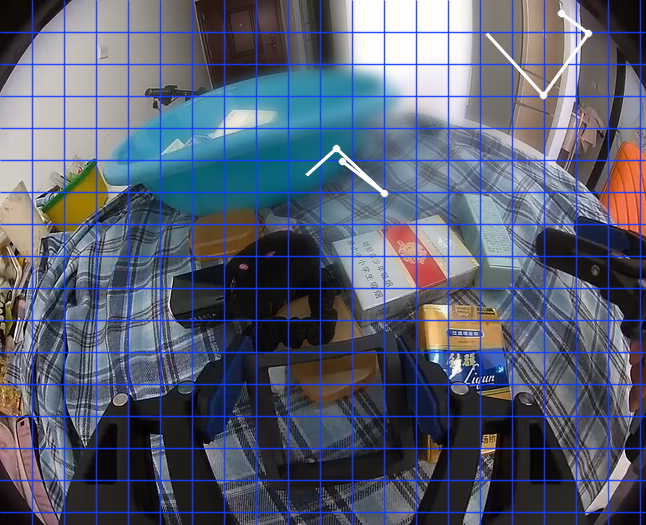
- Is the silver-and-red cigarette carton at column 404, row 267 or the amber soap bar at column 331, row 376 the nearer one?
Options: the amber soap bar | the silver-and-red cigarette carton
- the amber soap bar
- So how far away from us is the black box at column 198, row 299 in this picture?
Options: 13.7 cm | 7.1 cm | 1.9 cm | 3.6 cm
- 13.7 cm
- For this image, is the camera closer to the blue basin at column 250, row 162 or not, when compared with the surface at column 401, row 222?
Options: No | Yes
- Yes
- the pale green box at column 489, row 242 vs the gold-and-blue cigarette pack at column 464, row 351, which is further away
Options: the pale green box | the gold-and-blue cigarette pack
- the pale green box
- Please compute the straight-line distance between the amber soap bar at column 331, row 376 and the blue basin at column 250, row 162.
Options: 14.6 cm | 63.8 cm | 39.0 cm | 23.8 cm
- 14.6 cm
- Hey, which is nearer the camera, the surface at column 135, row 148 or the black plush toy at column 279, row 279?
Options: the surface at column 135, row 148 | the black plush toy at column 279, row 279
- the black plush toy at column 279, row 279
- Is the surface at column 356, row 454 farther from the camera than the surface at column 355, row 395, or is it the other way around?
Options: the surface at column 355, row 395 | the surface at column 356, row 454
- the surface at column 355, row 395
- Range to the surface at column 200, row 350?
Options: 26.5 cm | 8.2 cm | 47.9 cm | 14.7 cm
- 14.7 cm
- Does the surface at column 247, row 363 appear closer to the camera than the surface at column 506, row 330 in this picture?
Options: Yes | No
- Yes
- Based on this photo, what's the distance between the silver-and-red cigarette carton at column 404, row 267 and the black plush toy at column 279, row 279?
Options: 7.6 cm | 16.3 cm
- 7.6 cm
